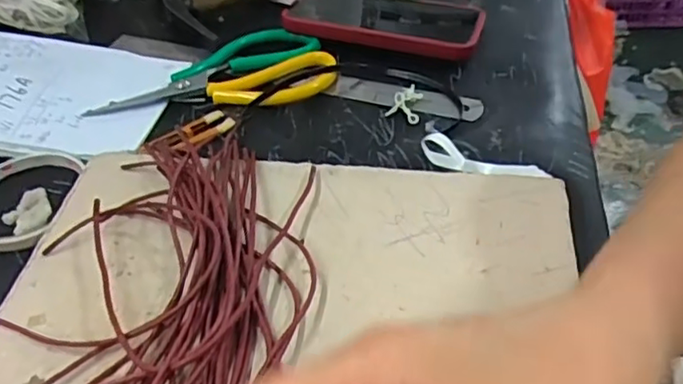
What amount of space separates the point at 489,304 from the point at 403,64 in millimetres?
253

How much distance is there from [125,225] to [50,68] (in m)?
0.224

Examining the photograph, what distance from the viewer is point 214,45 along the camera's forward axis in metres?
0.532

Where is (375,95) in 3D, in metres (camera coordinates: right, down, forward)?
(0.027, -0.075, 0.490)

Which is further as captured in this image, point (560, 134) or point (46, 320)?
point (560, 134)

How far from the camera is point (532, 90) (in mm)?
491

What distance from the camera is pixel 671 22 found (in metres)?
2.169

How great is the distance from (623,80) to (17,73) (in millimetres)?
1777

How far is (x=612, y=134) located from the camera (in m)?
1.661

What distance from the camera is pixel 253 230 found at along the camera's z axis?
14.14 inches

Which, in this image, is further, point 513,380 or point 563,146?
point 563,146

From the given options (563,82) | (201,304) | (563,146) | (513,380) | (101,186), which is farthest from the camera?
(563,82)

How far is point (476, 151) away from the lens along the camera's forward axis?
43.1 cm

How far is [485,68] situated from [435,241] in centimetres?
21.8

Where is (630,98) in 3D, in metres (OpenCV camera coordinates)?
(0.827, -0.269, 1.798)

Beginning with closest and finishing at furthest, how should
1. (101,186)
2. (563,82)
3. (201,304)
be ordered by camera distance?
(201,304)
(101,186)
(563,82)

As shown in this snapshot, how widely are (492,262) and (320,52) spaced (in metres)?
0.255

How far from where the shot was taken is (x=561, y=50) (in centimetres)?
53.6

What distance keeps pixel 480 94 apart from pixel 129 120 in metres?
0.271

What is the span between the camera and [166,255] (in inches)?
13.78

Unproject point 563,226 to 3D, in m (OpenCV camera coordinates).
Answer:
(0.125, 0.020, 0.353)

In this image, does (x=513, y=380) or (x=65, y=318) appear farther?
(x=65, y=318)

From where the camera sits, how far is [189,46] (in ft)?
1.799
